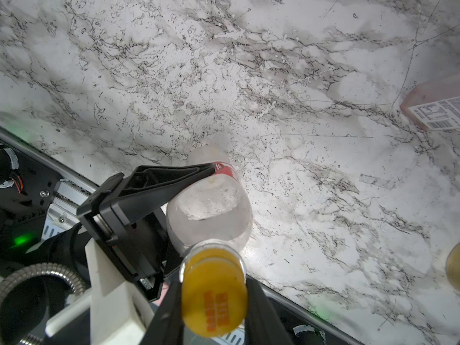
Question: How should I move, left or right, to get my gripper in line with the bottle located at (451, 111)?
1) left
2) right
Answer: 2)

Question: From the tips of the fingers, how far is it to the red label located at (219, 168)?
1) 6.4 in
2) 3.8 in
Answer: 2)

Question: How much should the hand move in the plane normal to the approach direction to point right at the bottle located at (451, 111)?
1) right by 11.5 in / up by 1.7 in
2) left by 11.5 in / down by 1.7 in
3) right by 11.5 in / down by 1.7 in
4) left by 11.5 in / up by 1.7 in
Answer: 1)

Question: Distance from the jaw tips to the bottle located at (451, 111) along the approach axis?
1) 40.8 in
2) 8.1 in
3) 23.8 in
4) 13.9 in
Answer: 2)

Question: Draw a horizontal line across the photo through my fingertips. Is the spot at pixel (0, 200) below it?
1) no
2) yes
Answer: 1)

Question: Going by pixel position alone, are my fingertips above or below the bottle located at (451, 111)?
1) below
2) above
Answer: 1)

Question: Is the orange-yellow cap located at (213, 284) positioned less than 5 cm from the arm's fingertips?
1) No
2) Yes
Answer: 2)

